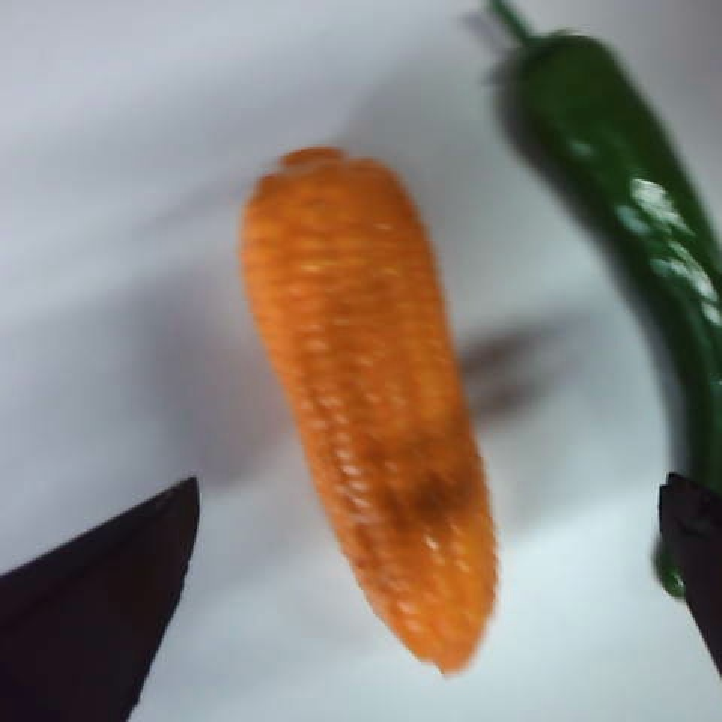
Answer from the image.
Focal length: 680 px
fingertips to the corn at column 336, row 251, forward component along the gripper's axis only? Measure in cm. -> Approx. 3.6 centimetres.
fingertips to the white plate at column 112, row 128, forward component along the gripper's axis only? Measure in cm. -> Approx. 9.8 centimetres.
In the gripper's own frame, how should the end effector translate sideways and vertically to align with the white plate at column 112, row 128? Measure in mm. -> It's 94 millimetres to the left and 65 millimetres up in the gripper's frame.
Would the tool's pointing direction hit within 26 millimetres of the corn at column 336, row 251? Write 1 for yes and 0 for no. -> 0
